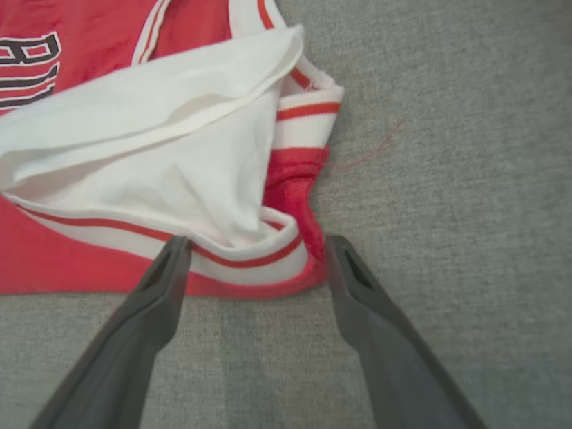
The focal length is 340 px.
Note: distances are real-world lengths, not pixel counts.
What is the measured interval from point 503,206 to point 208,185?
0.270 feet

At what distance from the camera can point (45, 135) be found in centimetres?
11.3

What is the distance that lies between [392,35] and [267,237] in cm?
8.8

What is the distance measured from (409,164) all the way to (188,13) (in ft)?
0.426

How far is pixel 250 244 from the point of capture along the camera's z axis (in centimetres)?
9.6

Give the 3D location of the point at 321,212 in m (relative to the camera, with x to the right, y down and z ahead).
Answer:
(0.011, -0.001, 0.115)

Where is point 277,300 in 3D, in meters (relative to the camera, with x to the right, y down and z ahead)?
(-0.003, 0.028, 0.111)

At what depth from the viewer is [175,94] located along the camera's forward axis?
10.8 cm

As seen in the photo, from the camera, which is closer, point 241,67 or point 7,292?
point 241,67

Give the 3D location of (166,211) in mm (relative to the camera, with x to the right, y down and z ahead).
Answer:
(-40, -1, 110)

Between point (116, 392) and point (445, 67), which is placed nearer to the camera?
point (116, 392)

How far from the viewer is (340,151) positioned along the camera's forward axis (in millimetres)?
119

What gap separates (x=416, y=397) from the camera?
6.4cm

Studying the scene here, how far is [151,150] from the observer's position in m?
0.112

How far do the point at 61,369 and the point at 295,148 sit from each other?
13.0 centimetres

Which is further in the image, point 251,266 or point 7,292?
point 7,292

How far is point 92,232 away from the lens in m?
0.124

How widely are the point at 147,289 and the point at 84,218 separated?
0.206 feet

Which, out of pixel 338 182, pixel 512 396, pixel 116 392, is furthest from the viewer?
pixel 338 182

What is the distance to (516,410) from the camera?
0.088 meters

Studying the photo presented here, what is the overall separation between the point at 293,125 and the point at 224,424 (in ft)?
0.319

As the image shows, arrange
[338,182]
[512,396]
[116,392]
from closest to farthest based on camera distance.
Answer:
1. [116,392]
2. [512,396]
3. [338,182]

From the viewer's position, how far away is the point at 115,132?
0.365 ft
